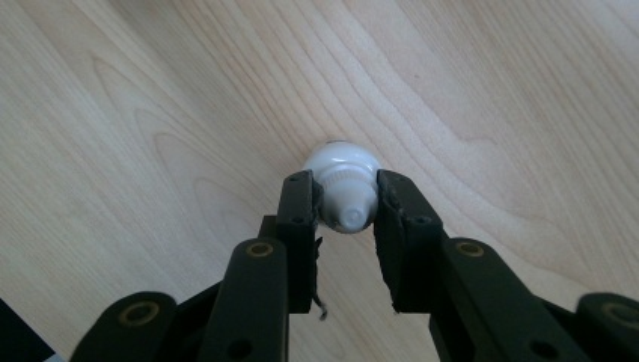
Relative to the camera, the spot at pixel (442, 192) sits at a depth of 165 millimetres.
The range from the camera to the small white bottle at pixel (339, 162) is 119 millimetres.
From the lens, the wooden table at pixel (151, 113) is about 160 millimetres away.
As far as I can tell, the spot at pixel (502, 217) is 167 millimetres from the camera.
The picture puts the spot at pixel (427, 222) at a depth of 77 millimetres.
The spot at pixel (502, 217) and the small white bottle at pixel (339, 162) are 102 millimetres apart.
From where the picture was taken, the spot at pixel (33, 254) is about 171 millimetres away.
